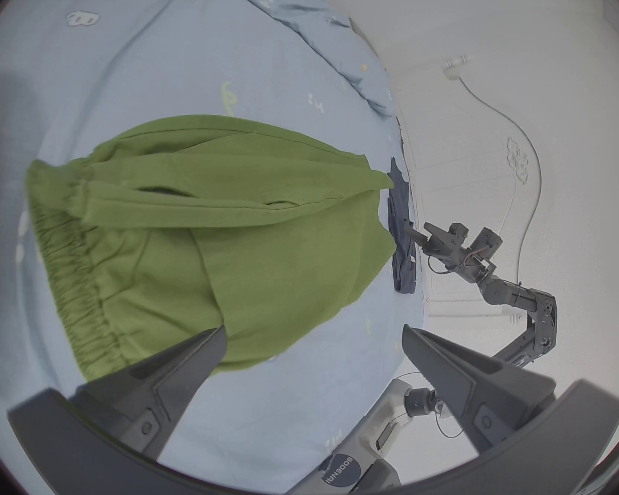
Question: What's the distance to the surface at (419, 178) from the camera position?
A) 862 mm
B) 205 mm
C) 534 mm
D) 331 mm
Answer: A

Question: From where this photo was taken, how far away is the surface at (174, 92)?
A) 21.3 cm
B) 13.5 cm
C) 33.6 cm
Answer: B

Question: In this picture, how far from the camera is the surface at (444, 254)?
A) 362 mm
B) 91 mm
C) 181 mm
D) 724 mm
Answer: A

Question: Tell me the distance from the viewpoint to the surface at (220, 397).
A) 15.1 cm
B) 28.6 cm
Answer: A

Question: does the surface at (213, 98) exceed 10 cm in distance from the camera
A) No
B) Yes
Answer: B

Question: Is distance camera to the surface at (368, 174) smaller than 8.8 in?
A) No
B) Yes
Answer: A

